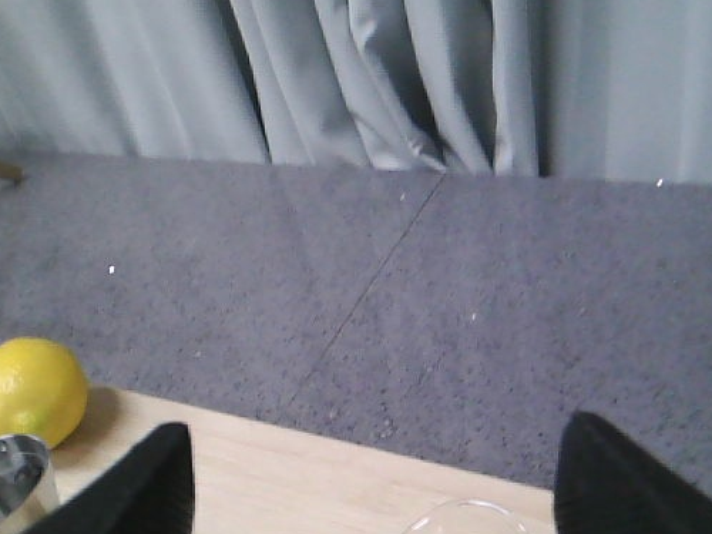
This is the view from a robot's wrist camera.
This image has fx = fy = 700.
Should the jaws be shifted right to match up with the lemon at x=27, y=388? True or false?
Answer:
false
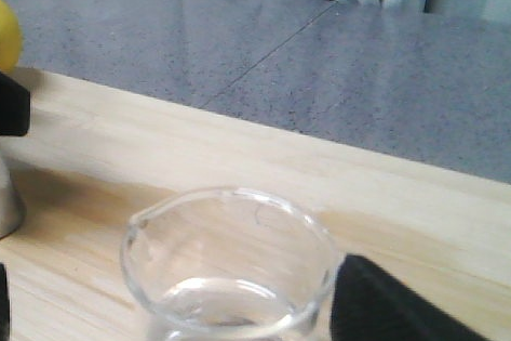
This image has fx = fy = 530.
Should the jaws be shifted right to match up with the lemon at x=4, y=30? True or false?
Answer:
false
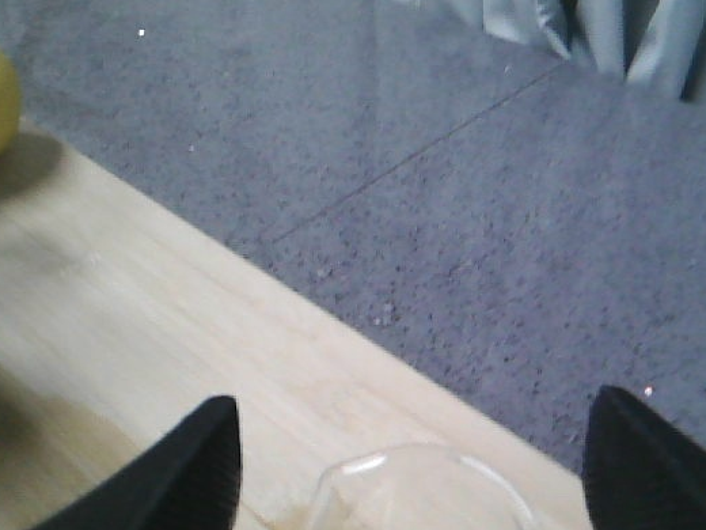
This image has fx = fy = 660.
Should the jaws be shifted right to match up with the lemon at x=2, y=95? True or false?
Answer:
false
